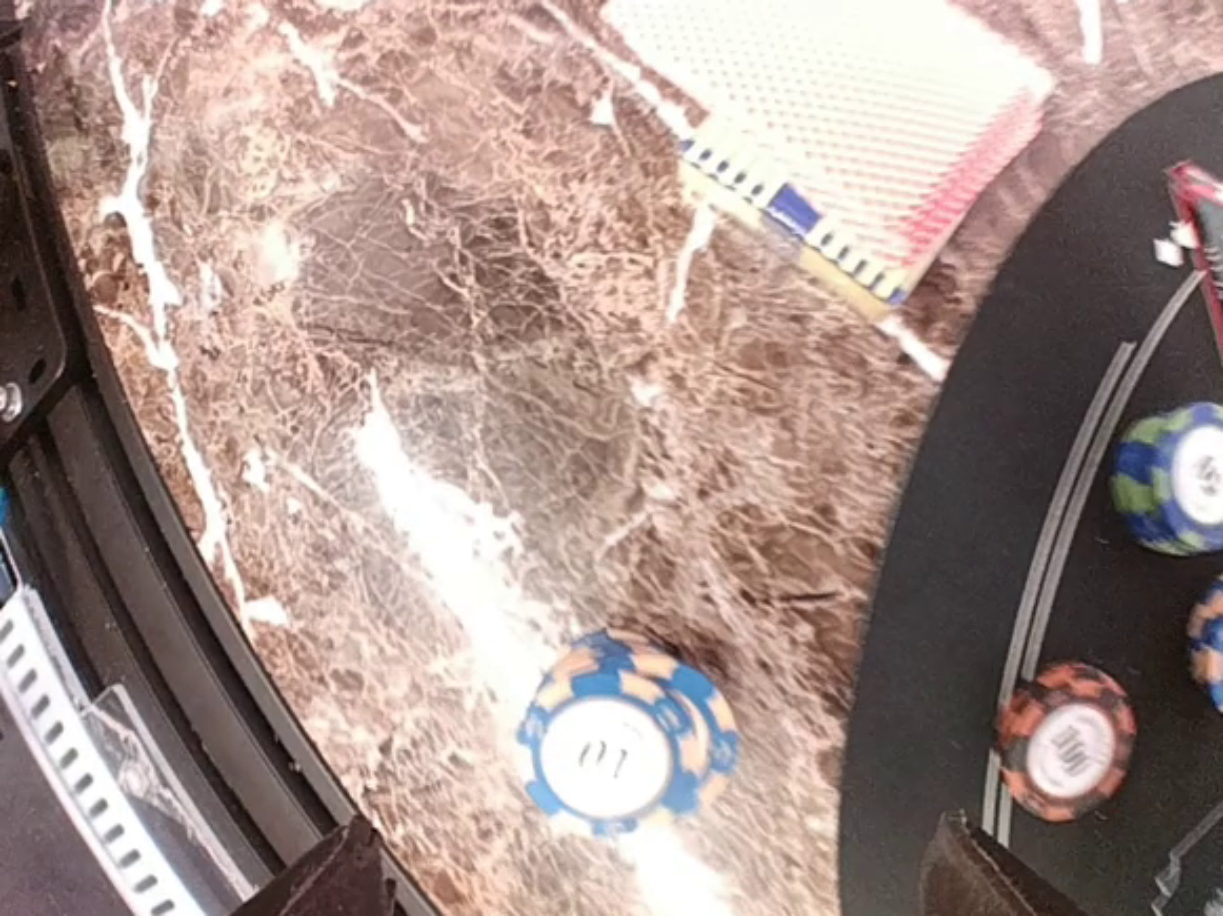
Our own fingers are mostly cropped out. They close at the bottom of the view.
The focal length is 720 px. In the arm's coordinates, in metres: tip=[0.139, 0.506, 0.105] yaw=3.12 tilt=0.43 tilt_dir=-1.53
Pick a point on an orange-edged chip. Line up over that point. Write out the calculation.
Orange-edged chip: pixel (1068, 725)
Going straight down, the gripper lands at: (665, 746)
Error right in the image ≈ 0.105 m
Error up in the image ≈ -0.007 m, after correcting for the viewing angle (in raw pixels, the point is above the landing spot)
Image right, in the arm's axes = (cos(yaw), sin(yaw)) = (cos(3.12), sin(3.12)) = (-1.000, 0.022)
Image up, in the arm's axes = (-sin(yaw), cos(yaw)) = (-0.022, -1.000)
Move = error right · image right + error up · image up = 0.105 · (-1.000, 0.022) + (-0.007) · (-0.022, -1.000) = (-0.105, 0.009) m
New position = tip + move = (0.139, 0.506) + (-0.105, 0.009) = (0.034, 0.515) m
Length of the move = √((-0.105)² + 0.009²) = 0.105 m
Lined up to begin with (within 0.02 m)? 0.105 ≥ 0.02, so no
